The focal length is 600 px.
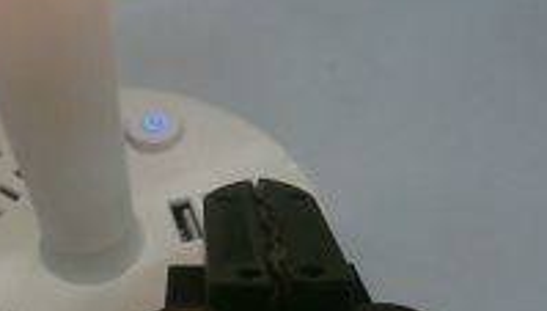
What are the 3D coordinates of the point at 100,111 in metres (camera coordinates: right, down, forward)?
(-0.030, -0.008, 0.102)

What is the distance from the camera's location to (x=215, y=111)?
0.17m

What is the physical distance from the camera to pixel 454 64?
243 millimetres

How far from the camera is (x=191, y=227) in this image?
0.14m

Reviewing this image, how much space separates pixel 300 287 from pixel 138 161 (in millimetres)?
90

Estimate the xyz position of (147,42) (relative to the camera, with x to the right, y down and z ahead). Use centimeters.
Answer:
(-5.1, -4.5, 23.8)

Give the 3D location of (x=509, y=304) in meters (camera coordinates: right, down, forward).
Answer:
(0.065, 0.041, 0.171)

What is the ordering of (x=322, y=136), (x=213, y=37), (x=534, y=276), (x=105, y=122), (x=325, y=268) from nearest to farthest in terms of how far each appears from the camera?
(x=325, y=268) → (x=105, y=122) → (x=534, y=276) → (x=322, y=136) → (x=213, y=37)

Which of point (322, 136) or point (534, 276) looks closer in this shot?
point (534, 276)

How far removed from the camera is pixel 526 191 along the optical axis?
20.1 cm

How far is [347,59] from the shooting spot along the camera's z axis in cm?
24.1

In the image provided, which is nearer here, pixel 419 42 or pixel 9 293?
pixel 9 293

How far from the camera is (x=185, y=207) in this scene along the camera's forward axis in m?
0.15

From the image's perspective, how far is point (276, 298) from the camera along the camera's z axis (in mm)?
76

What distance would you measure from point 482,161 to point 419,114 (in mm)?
28

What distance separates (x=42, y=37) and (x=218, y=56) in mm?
152

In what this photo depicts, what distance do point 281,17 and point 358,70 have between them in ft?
0.14

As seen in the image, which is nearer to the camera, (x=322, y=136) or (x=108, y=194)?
(x=108, y=194)

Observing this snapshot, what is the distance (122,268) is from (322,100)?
115mm

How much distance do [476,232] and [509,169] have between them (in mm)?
32

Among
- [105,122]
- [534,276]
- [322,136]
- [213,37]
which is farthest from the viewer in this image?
[213,37]

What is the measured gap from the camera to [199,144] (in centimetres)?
16.2

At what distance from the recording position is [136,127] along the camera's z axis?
0.16 metres
